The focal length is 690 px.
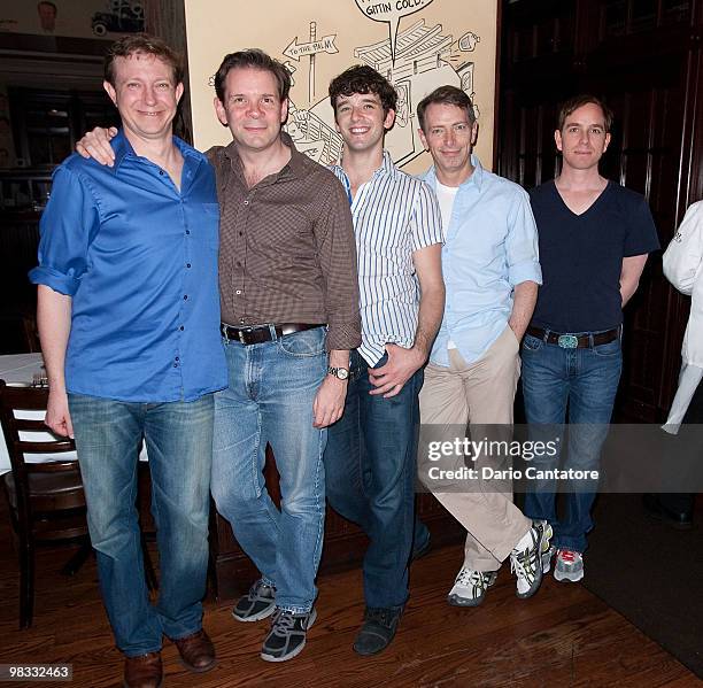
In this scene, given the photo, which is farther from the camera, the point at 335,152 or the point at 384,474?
the point at 335,152

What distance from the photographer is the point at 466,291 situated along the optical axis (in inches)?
84.7

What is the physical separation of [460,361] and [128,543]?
43.6 inches

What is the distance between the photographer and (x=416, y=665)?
205 centimetres

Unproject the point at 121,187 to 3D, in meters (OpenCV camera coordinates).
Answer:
(-0.56, -0.38, 1.68)

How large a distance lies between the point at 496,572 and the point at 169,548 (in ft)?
3.97

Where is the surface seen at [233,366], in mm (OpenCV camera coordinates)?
(-329, 64, 1920)

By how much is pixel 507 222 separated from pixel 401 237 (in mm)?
409

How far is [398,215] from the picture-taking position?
1934mm

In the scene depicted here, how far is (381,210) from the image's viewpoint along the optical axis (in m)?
1.94

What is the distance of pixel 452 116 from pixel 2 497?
2734 mm

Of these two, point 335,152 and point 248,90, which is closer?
point 248,90

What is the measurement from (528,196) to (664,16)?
2.07m

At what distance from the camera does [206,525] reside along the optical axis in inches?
76.7

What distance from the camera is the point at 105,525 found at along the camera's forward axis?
1799 mm

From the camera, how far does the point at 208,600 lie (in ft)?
7.93

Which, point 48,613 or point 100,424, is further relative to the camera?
point 48,613

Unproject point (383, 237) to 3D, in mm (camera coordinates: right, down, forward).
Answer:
(89, -301, 1937)

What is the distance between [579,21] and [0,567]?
4.14 m

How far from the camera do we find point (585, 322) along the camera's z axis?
227 cm

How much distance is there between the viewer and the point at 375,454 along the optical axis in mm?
2023
